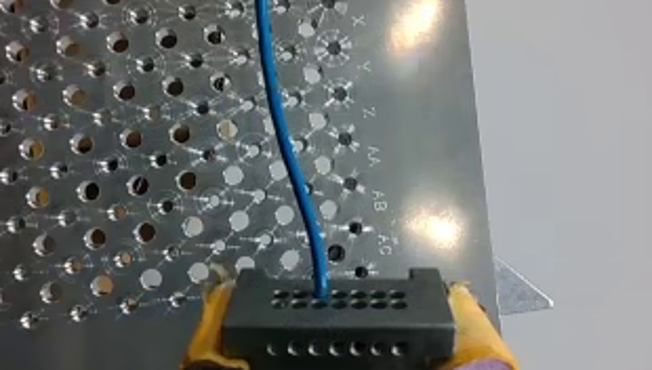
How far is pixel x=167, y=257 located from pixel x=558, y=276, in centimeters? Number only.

18.7

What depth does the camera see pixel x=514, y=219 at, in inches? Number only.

12.1

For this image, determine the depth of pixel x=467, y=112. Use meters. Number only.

0.289

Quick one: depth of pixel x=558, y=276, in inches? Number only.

12.2

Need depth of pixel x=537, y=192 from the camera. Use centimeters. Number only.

30.9

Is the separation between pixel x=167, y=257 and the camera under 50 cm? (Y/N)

Y.

